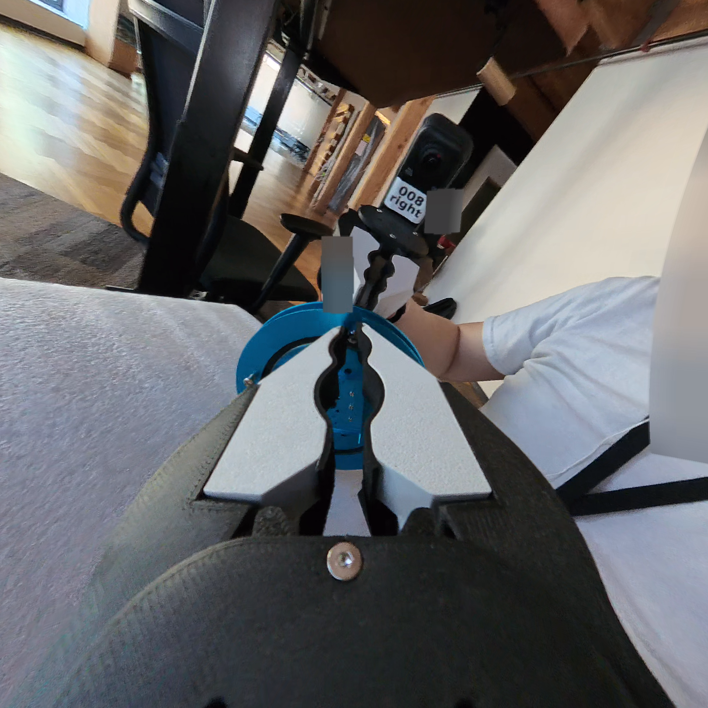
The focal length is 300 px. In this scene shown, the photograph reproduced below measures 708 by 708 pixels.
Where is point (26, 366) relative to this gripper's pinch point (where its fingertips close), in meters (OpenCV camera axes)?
(-0.178, 0.021, 0.010)

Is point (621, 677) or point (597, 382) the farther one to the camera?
point (597, 382)

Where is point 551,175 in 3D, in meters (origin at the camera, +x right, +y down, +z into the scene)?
(1.942, -1.750, 2.915)

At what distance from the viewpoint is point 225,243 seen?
105.3 cm

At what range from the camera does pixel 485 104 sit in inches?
186.60

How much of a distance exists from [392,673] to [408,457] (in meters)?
0.038

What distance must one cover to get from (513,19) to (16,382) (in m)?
0.651

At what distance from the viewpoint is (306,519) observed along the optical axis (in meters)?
0.179

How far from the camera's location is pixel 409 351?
0.534 ft

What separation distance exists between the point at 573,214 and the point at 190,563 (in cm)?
334.0

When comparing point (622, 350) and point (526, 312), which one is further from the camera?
point (526, 312)

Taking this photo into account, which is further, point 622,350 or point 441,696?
point 622,350

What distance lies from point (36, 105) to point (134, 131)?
0.957 meters

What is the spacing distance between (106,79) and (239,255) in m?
5.706

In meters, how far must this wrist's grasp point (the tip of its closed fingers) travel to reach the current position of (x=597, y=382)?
0.284

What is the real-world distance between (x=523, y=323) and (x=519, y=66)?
0.416 metres

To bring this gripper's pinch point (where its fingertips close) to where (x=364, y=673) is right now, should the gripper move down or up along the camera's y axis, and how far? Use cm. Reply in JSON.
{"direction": "down", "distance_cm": 5.6}

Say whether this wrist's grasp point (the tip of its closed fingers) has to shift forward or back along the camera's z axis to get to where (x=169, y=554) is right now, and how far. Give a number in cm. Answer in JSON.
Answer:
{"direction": "back", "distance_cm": 9.8}

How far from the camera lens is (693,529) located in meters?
0.217

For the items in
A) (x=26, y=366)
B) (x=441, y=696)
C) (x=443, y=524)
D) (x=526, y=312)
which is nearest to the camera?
(x=441, y=696)

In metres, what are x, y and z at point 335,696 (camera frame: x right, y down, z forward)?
(-0.002, 0.043, 0.038)

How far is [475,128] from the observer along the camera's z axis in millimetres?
4393

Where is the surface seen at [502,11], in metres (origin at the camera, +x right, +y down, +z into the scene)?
(0.197, -0.455, 0.394)

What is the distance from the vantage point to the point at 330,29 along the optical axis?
832 mm

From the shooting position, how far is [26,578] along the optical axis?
108mm

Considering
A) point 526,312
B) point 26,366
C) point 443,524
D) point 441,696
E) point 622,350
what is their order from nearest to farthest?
point 441,696 → point 443,524 → point 26,366 → point 622,350 → point 526,312

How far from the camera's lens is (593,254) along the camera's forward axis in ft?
7.319
